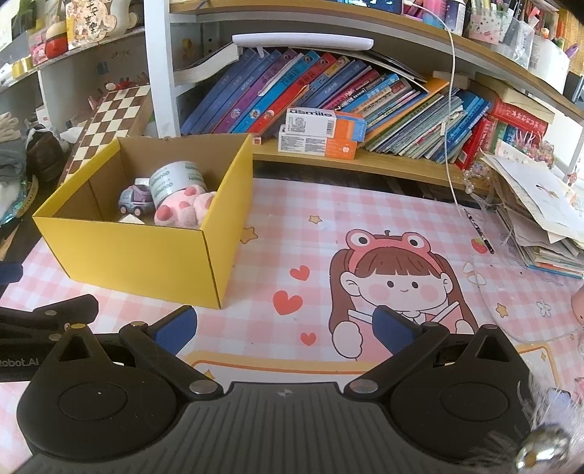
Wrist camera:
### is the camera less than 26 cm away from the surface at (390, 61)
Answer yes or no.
No

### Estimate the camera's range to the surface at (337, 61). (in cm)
41.5

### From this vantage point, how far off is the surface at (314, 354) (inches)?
10.3

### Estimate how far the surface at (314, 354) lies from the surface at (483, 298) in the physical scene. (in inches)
10.6

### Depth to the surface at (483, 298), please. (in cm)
31.4

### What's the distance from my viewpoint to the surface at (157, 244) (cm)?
22.7

